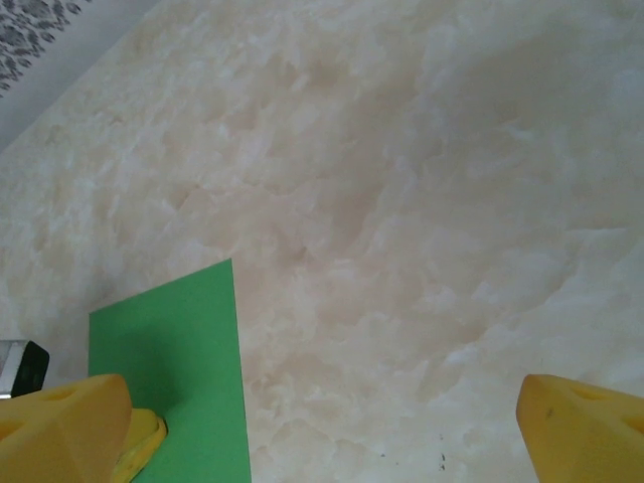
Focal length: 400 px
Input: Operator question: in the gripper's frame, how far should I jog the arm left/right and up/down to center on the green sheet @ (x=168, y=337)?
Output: Left 12.4 cm, down 13.3 cm.
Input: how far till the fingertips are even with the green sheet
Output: ~18.7 cm.
